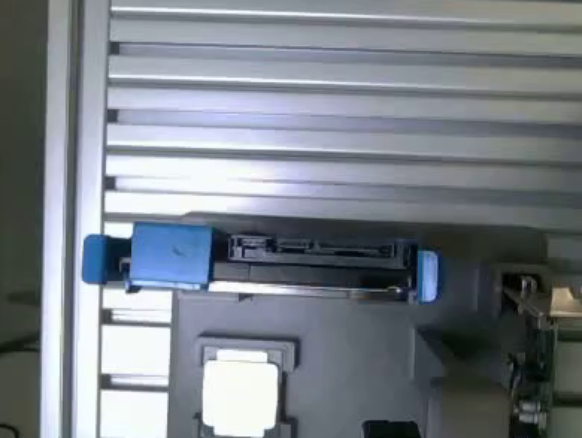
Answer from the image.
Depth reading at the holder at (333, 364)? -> About 337 mm.
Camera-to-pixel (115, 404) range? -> About 358 mm.
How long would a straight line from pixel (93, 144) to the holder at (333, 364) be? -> About 194 mm.
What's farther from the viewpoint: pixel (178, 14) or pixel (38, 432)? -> Pixel (38, 432).
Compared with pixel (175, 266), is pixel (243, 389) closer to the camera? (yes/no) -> No.
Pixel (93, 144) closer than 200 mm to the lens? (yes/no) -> No.
